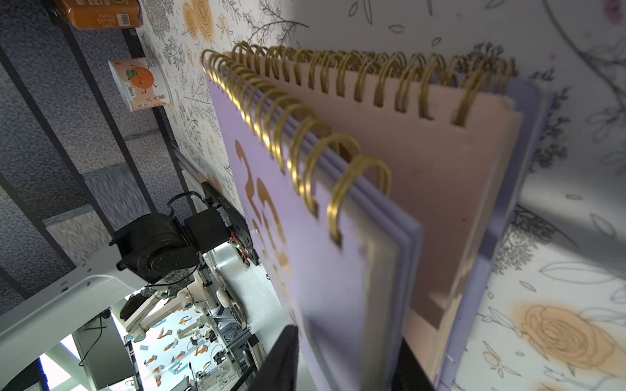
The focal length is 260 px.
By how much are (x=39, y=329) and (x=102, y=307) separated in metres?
0.057

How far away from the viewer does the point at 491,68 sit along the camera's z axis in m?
0.083

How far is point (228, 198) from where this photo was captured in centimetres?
43.6

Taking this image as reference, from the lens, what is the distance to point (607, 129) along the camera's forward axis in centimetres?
6.6

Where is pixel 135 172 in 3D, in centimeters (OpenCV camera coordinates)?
(-41.2, -5.1, 64.2)

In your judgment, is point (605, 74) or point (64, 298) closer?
point (605, 74)

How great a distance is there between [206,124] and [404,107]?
357mm

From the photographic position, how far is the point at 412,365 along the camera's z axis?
7.1 centimetres

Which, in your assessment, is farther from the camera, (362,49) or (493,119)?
(362,49)

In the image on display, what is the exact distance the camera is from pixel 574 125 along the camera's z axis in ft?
0.233

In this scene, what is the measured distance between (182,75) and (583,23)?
0.416 m

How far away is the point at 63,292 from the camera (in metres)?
0.343

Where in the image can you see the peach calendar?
[442,167]

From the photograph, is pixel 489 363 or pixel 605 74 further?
pixel 489 363

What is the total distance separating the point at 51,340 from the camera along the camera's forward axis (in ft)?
1.175

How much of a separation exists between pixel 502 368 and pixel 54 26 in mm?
735

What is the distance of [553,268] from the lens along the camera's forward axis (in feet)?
0.297

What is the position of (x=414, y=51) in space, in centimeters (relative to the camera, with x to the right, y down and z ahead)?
(4.2, -5.6, 10.2)
